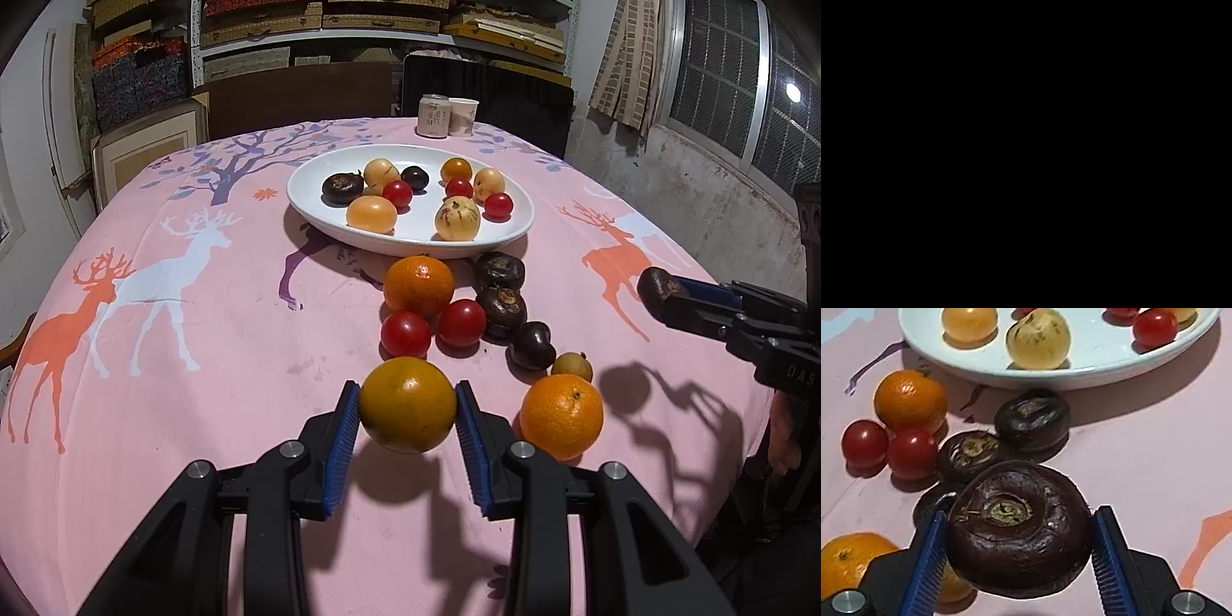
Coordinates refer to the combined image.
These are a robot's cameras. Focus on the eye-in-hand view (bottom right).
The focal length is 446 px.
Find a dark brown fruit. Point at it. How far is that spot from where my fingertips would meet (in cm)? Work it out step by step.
Where the fingertips would meet: pixel (1024, 529), depth ≈ 12.9 cm
Dark brown fruit: pixel (1019, 529), depth ≈ 11.4 cm
Forward = object depth - fingertip depth = 11.4 - 12.9 = -1.5 cm
Right of the fingertips ≈ -0.1 cm
Down from the fingertips ≈ -0.4 cm
Straight-line distance = √(forward² + right² + down²) = √((-1.5)² + (-0.1)² + (-0.4)²) = 1.6 cm
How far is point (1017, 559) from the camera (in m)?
0.110
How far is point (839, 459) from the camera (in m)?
0.271
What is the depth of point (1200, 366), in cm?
28.7
